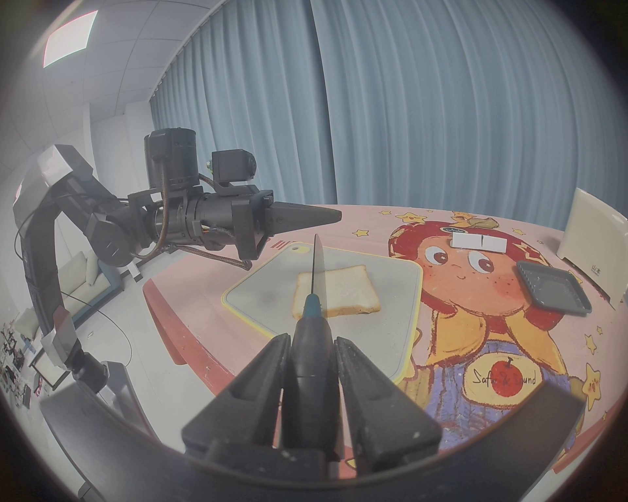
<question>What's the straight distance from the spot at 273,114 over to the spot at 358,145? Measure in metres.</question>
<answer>0.662 m</answer>
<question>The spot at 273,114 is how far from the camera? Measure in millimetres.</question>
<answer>987 mm</answer>
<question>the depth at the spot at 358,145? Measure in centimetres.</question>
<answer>87.6 cm</answer>
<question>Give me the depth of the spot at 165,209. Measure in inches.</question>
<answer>4.9 in</answer>
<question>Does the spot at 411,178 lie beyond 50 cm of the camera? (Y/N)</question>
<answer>Y</answer>
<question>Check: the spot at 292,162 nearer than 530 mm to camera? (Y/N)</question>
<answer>N</answer>
